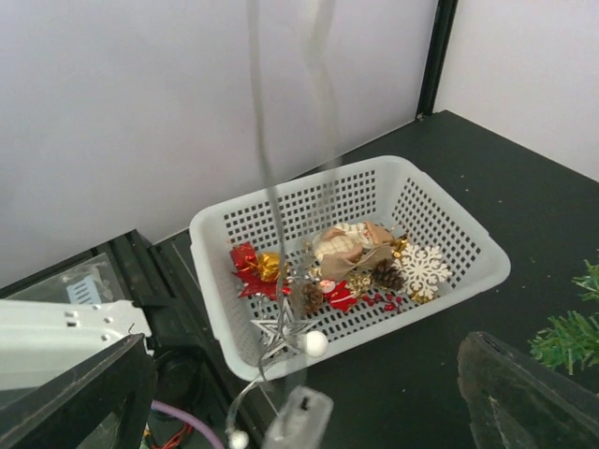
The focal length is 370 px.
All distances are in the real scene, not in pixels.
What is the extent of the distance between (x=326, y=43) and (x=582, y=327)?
1.861 ft

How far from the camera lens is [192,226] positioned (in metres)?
0.493

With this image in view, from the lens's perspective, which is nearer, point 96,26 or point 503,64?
point 96,26

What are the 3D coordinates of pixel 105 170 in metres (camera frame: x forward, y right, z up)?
(0.553, -0.289, 0.084)

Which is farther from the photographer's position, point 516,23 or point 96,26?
point 516,23

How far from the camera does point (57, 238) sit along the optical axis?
57.4 centimetres

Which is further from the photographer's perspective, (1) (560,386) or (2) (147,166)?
(2) (147,166)

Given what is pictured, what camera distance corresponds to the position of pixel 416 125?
836mm

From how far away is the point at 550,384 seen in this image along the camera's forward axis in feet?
0.209

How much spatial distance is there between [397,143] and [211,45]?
1.435ft

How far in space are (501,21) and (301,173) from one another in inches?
18.99

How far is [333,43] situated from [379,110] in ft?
0.744

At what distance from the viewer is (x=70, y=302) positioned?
0.543 meters

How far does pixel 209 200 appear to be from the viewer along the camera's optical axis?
0.700 m

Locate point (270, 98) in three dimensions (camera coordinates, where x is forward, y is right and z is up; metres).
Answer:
(0.648, -0.044, 0.225)

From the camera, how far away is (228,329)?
388 millimetres

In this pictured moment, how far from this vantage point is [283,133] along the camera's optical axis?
0.709 meters
